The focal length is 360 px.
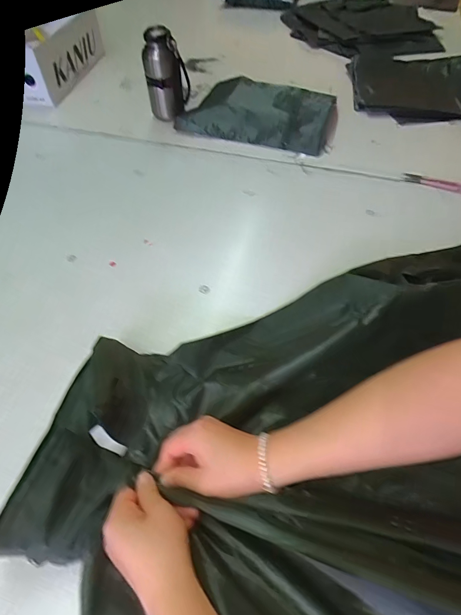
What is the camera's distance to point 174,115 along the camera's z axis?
2.643ft

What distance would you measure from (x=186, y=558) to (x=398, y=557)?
0.601 ft

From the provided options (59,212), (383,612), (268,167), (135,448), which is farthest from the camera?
(268,167)

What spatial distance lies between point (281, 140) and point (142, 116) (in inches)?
12.80

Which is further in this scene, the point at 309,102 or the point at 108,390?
the point at 309,102

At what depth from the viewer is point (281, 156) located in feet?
2.398

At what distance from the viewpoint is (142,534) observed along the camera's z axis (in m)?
0.298

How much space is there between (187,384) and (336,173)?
51.7 centimetres

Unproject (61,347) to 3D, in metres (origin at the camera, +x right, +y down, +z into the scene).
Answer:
(-0.220, 0.052, 0.467)

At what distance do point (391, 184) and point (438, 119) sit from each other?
0.922 ft

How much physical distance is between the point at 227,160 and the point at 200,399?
0.523 meters

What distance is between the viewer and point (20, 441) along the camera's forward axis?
1.319 ft

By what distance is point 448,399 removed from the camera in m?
0.270

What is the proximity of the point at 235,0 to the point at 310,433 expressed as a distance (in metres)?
1.687

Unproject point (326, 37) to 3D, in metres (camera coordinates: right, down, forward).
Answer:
(0.298, -0.837, 1.110)

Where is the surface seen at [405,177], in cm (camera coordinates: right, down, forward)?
(33.3, -24.8, 68.2)

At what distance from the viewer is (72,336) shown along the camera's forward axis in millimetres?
478

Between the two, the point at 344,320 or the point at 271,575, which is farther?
the point at 344,320

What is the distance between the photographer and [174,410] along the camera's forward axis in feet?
1.323

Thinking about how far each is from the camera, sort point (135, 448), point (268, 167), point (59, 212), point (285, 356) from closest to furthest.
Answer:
point (135, 448), point (285, 356), point (59, 212), point (268, 167)

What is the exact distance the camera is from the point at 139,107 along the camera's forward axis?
2.657 feet

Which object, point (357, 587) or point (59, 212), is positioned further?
point (59, 212)

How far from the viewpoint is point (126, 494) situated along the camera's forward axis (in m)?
0.340
